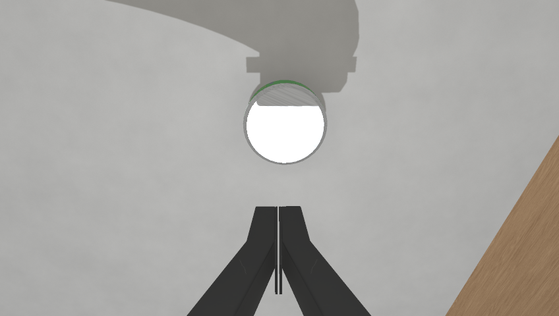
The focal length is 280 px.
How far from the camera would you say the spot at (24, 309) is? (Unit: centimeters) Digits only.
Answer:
41.8
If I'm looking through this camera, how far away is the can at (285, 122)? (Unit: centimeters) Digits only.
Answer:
28.1
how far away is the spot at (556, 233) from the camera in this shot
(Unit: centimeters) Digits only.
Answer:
134.8
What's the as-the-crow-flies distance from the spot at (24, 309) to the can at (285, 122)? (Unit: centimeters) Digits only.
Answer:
48.1
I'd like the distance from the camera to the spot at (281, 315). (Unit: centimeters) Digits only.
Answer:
42.8
